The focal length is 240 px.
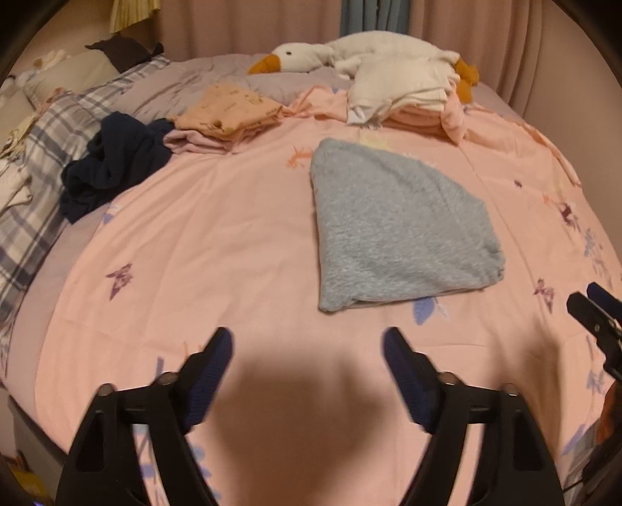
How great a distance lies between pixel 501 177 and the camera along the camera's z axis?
37.6 cm

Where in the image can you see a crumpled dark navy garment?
[113,164]

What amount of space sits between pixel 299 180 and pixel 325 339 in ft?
0.795

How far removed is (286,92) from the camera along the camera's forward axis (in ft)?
1.565

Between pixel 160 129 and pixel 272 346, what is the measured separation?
1.727 feet

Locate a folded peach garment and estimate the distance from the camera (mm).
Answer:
[229, 111], 374 mm

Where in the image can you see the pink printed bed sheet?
(218,249)

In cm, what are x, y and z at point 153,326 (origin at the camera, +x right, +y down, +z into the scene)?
(-16.8, 6.3, 21.2)

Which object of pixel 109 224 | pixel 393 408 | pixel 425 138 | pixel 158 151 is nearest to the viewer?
pixel 393 408

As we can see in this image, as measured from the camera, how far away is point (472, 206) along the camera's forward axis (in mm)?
274

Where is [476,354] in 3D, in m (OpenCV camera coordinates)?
(0.171, 0.088, 0.192)

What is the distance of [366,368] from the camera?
0.635ft

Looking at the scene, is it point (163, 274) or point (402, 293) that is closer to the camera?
point (402, 293)

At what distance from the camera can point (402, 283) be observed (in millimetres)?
217

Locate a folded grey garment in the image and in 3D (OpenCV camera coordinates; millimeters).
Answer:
(397, 230), at (90, -39, 236)

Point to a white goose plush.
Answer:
[382,44]

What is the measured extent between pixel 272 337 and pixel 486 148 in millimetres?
679

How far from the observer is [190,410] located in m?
0.063

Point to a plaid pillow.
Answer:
[47,156]

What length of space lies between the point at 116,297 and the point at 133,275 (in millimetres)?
38

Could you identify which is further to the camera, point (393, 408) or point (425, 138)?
point (425, 138)

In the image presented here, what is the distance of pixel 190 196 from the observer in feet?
1.063

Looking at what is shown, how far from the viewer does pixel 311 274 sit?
24.9 centimetres
